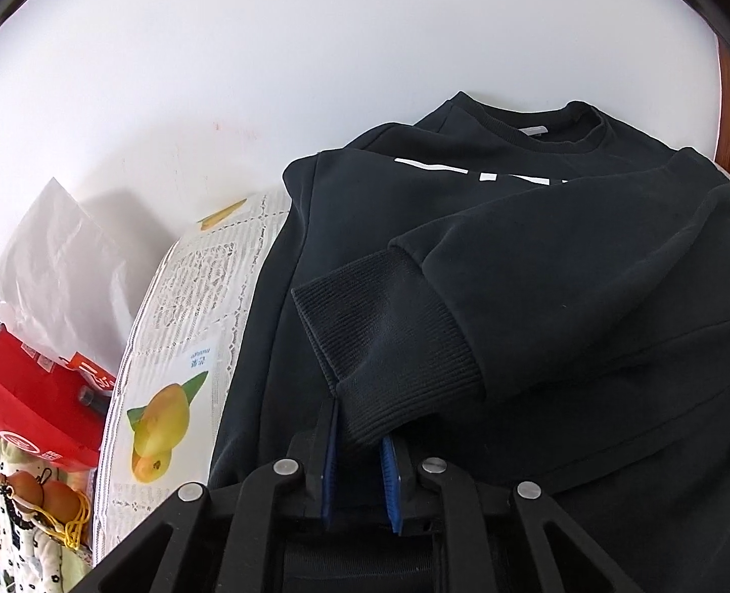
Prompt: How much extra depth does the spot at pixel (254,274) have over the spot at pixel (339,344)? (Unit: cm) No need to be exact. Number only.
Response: 9

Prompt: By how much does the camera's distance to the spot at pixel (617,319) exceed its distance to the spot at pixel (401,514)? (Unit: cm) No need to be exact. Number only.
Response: 4

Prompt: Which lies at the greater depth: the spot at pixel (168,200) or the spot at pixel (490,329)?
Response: spot at pixel (168,200)

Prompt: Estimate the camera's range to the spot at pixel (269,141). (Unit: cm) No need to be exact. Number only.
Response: 28

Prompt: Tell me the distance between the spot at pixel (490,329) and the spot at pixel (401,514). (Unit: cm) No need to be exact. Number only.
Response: 7

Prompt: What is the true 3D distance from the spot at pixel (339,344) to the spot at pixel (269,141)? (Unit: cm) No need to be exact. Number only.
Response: 25

